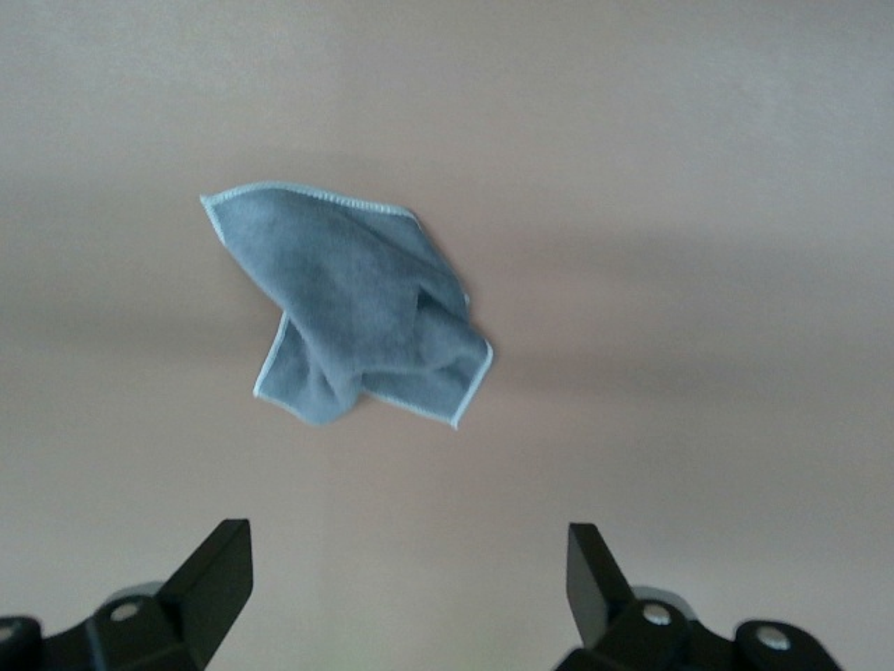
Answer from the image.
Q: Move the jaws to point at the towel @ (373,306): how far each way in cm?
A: Left by 3.9 cm, up by 5.7 cm.
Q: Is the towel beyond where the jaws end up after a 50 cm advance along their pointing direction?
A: No.
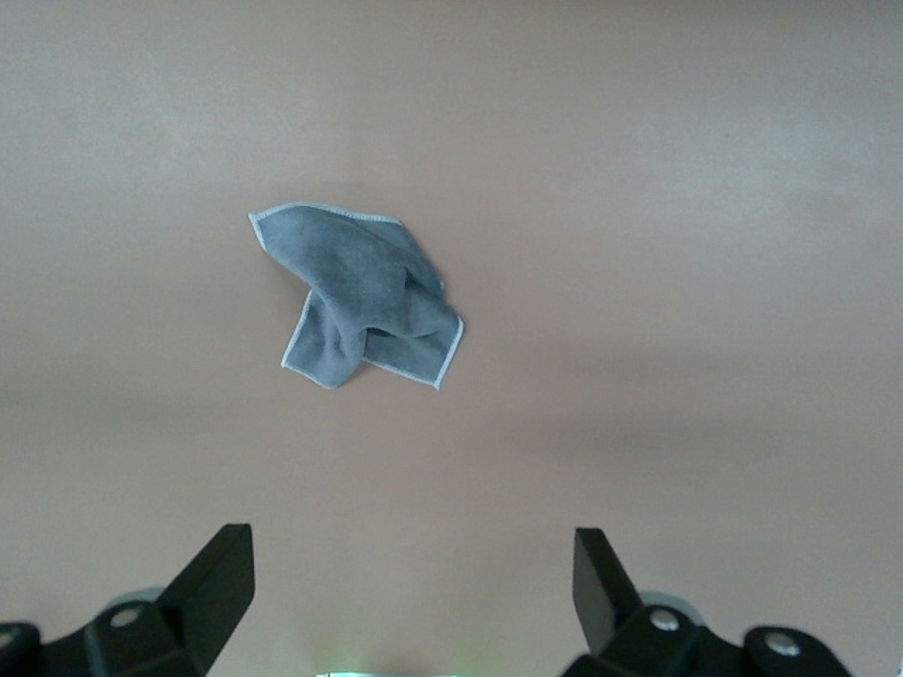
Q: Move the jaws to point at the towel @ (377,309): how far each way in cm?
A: Left by 5.9 cm, up by 4.8 cm.
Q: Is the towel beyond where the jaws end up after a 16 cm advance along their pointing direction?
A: Yes.
